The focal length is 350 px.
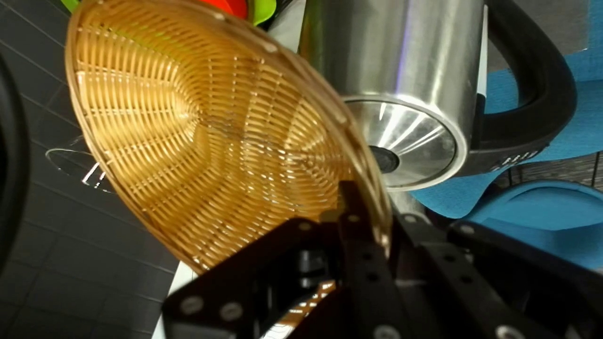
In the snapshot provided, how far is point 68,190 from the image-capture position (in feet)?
1.886

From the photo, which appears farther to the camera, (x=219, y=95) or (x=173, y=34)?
(x=219, y=95)

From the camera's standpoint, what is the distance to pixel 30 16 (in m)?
0.477

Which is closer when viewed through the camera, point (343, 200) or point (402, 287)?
point (402, 287)

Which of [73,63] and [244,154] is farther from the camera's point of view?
[244,154]

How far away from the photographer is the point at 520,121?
258mm

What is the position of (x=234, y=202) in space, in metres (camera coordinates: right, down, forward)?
(-0.050, 0.024, 0.252)

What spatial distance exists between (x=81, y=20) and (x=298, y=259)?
16.2cm

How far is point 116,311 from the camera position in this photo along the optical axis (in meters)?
0.692

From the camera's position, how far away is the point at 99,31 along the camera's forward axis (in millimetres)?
182

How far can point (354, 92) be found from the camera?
21.1 cm

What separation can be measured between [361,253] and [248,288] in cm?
3.3

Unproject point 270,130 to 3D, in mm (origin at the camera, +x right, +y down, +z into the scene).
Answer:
(-21, -26, 228)

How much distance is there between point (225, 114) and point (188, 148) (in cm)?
4.3

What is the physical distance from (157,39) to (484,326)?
0.663ft

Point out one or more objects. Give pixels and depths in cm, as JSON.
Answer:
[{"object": "basket", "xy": [226, 132], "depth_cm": 24.2}]

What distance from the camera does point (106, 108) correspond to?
215 millimetres

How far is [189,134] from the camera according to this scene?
250 mm
